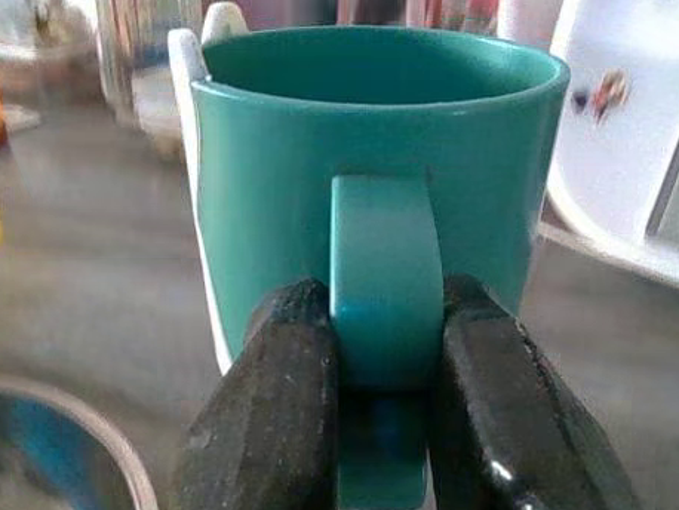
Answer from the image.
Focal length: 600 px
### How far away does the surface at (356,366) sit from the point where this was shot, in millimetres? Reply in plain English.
The camera sees the surface at (356,366) at a depth of 76 mm.

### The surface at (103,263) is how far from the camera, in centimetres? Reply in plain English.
The surface at (103,263) is at a depth of 32.8 cm.

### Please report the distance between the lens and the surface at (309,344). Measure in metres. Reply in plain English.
The camera is separated from the surface at (309,344) by 0.071 m.

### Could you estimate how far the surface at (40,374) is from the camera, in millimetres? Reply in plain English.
The surface at (40,374) is at a depth of 245 mm.

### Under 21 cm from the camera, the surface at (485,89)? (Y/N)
Y

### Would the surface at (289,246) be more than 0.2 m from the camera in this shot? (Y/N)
N

